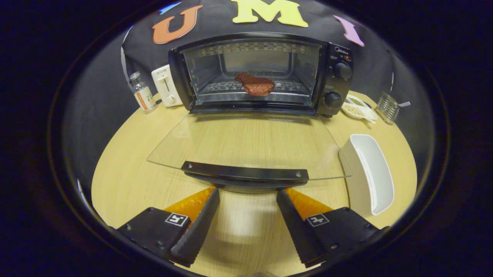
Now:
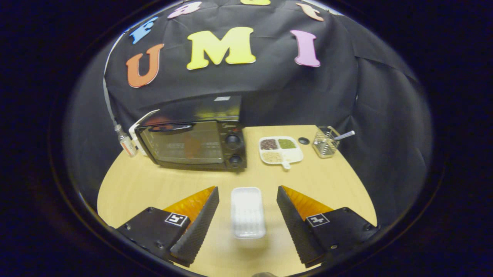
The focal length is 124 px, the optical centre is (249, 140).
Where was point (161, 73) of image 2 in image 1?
[198, 26]
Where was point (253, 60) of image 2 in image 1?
[306, 25]
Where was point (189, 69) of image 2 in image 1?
[235, 22]
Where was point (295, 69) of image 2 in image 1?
[347, 42]
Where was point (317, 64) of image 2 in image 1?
[362, 44]
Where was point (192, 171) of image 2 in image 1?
[256, 118]
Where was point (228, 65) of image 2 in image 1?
[280, 24]
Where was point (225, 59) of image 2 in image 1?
[276, 18]
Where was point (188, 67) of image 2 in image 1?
[234, 20]
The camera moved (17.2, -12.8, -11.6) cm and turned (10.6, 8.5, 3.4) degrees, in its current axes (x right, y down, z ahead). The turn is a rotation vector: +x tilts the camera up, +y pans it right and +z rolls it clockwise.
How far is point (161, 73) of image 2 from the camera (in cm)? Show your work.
Same point in image 1: (198, 26)
Lens distortion: too large to triangulate
Estimated depth ≈ 45.2 cm
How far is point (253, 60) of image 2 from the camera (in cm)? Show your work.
Same point in image 1: (306, 25)
Lens distortion: too large to triangulate
Estimated depth ≈ 49.7 cm
